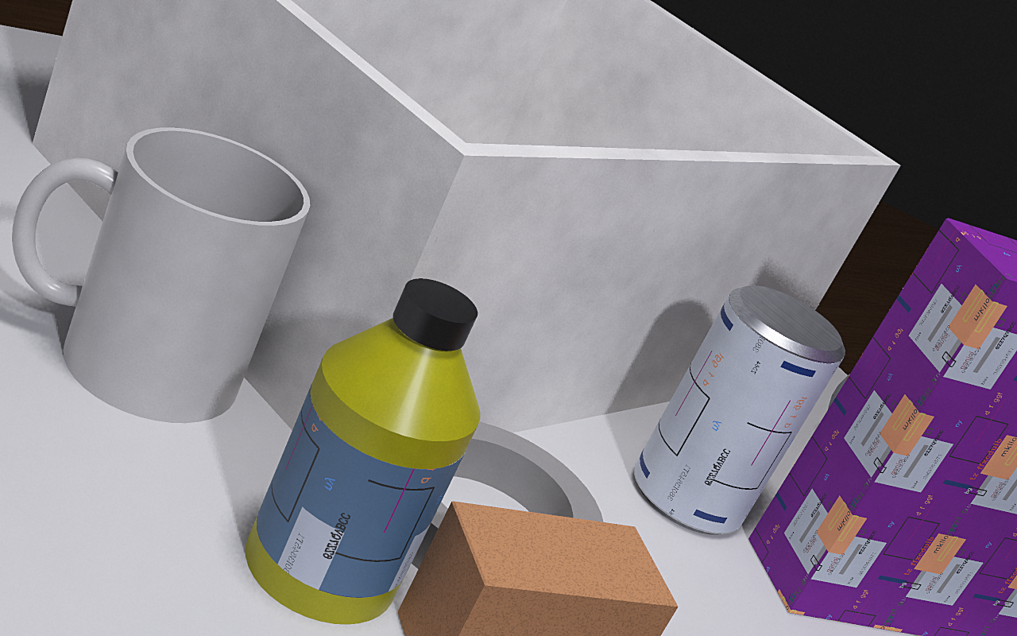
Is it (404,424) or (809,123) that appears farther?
(809,123)

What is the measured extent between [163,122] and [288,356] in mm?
150

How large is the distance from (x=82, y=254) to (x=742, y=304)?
34.2 cm

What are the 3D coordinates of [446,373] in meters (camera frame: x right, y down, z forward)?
(-0.023, 0.021, 0.532)

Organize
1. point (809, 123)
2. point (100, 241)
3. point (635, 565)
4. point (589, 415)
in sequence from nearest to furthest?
1. point (635, 565)
2. point (100, 241)
3. point (589, 415)
4. point (809, 123)

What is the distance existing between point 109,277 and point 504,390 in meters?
0.21

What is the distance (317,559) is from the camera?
0.55 m

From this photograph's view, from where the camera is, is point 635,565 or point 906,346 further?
point 906,346

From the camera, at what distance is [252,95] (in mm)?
671

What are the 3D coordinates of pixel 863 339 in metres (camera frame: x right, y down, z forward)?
(0.777, 0.048, 3.052)

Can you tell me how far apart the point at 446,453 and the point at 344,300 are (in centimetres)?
12.9

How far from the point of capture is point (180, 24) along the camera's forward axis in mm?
705

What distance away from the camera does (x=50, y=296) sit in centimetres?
63.7

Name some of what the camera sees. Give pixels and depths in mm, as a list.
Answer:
- bottle (369, 461): 527 mm
- mug (171, 269): 595 mm

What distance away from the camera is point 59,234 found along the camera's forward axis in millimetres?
735

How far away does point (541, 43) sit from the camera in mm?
1043

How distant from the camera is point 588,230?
2.231ft

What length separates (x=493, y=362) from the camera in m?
0.69
